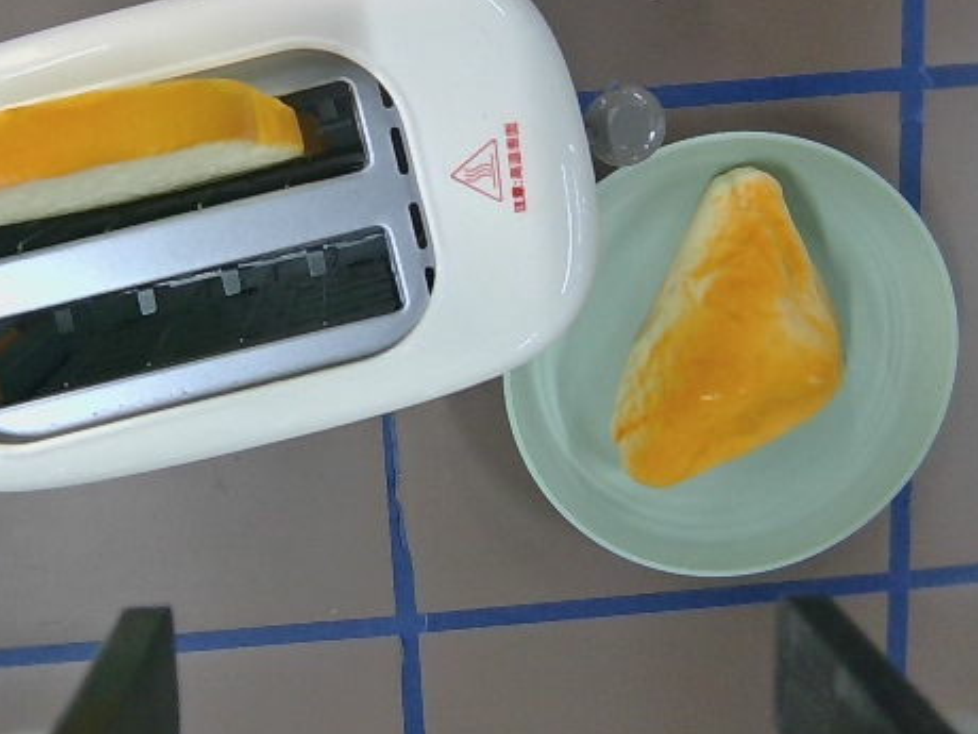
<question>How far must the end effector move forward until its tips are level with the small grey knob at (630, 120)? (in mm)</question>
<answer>146 millimeters</answer>
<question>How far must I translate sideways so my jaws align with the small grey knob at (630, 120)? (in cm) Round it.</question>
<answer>6 centimeters right</answer>
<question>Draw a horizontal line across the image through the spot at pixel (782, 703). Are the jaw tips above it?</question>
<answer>yes</answer>
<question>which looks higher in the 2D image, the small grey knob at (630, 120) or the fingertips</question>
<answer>the small grey knob at (630, 120)</answer>
